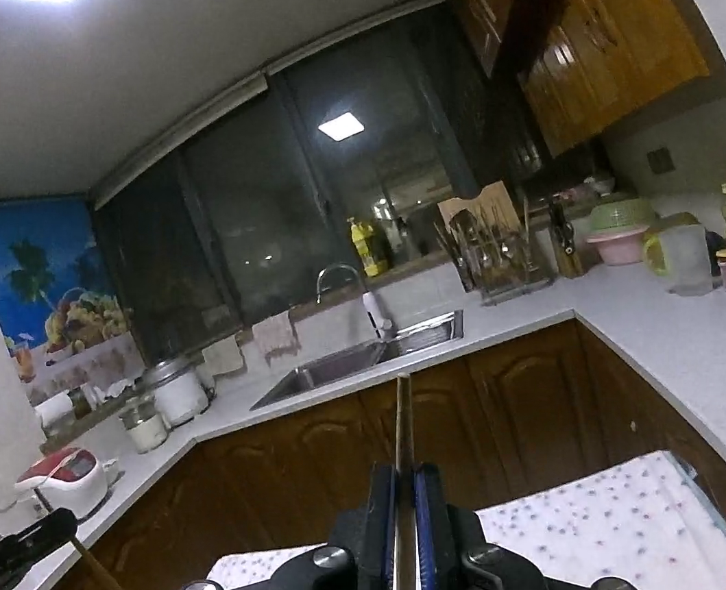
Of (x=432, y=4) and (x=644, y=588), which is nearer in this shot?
(x=644, y=588)

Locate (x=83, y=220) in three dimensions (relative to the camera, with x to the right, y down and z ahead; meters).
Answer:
(-1.692, -0.523, 2.141)

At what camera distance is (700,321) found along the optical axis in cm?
65.0

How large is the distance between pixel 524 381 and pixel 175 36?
1848 mm

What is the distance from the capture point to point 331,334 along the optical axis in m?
1.878

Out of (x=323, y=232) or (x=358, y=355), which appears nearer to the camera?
(x=358, y=355)

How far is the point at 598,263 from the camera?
1483 mm

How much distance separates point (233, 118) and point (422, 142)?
3.272ft

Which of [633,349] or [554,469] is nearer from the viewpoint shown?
[633,349]

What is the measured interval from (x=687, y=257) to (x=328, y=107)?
1.686 metres

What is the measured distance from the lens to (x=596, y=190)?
5.092 ft

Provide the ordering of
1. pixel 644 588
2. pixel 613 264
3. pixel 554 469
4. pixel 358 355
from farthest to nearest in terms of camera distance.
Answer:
1. pixel 358 355
2. pixel 613 264
3. pixel 554 469
4. pixel 644 588

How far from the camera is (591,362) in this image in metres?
1.111

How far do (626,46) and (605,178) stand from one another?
100.3cm

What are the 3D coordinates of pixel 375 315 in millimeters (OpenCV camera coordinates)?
(49, 82, 1679)

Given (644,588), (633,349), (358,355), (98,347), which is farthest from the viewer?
(98,347)

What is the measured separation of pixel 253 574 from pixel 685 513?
2.118ft

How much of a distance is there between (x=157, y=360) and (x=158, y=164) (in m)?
1.143

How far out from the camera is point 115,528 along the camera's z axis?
97.6cm

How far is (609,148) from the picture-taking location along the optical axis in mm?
1590

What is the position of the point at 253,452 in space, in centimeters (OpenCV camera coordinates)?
(-41.0, 55.9, 142.7)

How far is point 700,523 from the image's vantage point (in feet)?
0.970

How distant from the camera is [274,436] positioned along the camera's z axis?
4.581ft
